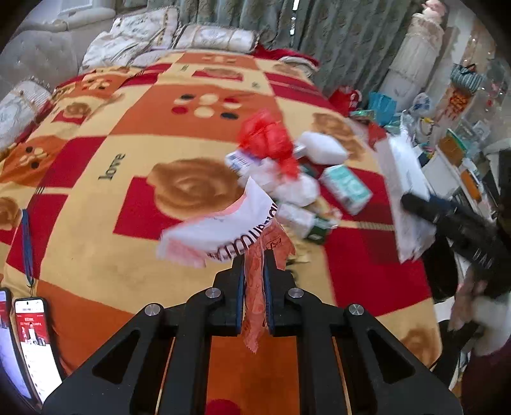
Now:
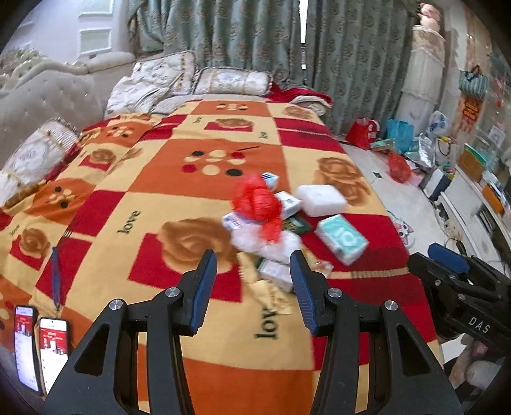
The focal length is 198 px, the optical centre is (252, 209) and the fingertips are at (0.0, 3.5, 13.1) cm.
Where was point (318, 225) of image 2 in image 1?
[324, 172]
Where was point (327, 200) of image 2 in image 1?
[332, 149]
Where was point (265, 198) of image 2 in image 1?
[280, 135]
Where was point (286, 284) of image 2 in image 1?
[303, 229]
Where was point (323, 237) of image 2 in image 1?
[330, 185]
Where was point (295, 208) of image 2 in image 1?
[301, 152]
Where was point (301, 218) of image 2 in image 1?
[306, 164]
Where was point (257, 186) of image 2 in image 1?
[270, 122]
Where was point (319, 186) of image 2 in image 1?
[321, 135]
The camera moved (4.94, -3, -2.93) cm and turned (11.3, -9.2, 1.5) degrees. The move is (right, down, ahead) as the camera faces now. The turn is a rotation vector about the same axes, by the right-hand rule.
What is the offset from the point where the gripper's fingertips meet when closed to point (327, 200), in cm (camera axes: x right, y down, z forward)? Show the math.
Same point in image 1: (332, 149)
Lens distortion: too large to triangulate
Depth by eye: about 31.4 cm
Right of the camera: about 12.5 cm
Down from the camera: about -1.4 cm
From the fingertips = (right, down, depth) - fingertips = (12.5, -1.4, 31.4) - (0.0, 3.5, 13.1) = (12.5, -4.9, 18.3) cm
Between the fingers? no
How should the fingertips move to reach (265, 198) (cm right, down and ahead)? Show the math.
Same point in image 1: (280, 135)
Lens distortion: small
Corrected for the turn = (280, 135) rotated by (-11.3, 9.2, -1.5) degrees = (310, 174)
Shift in x = 310 - 265 = 45 px
Pixels from centre = 310 - 252 = 58 px
Depth = (focal length * move right - pixels from centre * move ahead) / shift = (198 * 4.94 - 58 * (-2.93)) / 45 = (978.12 - (-169.94)) / 45 = 1148.06 / 45 = 25.5 cm
Right of the camera = (x - centre x) * depth / focal length = (265 - 252) * 25.5 / 198 = 1.7 cm
Down from the camera = (y - centre y) * depth / focal length = (198 - 209) * 25.5 / 198 = -1.4 cm
From the fingertips = (right, down, depth) - fingertips = (1.7, -1.4, 25.5) - (0.0, 3.5, 13.1) = (1.7, -4.9, 12.4) cm
Between the fingers? no
